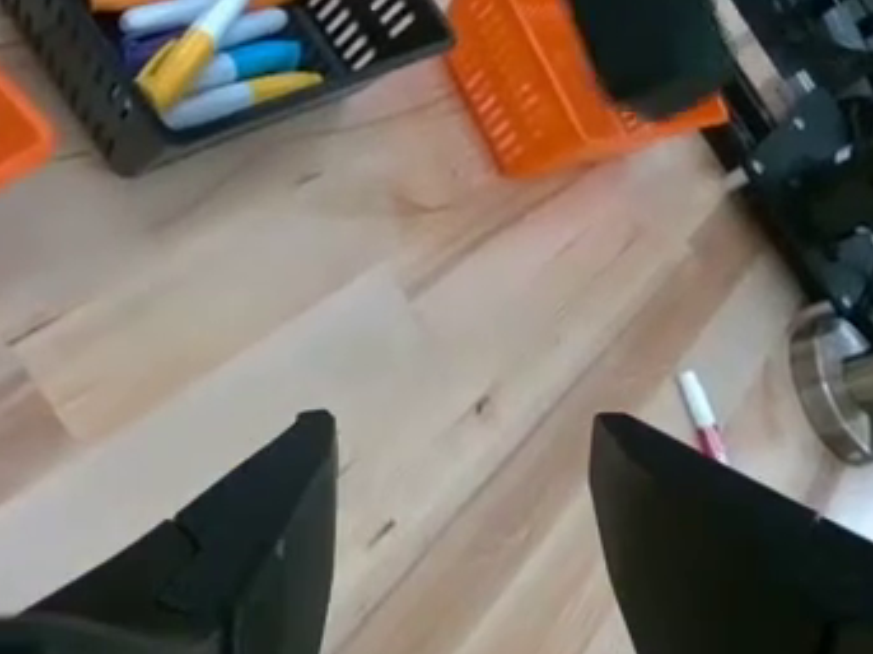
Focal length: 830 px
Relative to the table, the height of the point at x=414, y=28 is 4.3 centimetres.
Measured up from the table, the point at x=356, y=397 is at 0.0 centimetres.
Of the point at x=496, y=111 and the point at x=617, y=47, the point at x=496, y=111 is lower.
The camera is 24.5 centimetres above the table.
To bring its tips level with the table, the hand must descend 16.4 centimetres.
